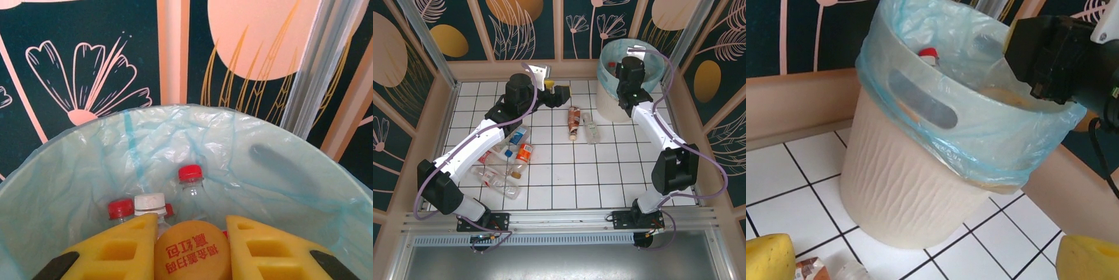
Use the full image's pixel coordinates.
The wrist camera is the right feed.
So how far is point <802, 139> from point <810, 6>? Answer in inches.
9.2 inches
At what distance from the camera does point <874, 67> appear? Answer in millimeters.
347 millimeters
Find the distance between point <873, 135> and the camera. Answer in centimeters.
39.1 centimeters
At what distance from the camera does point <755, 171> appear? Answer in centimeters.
49.2 centimeters
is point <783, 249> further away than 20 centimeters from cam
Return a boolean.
false
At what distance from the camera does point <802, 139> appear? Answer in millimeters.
575 millimeters
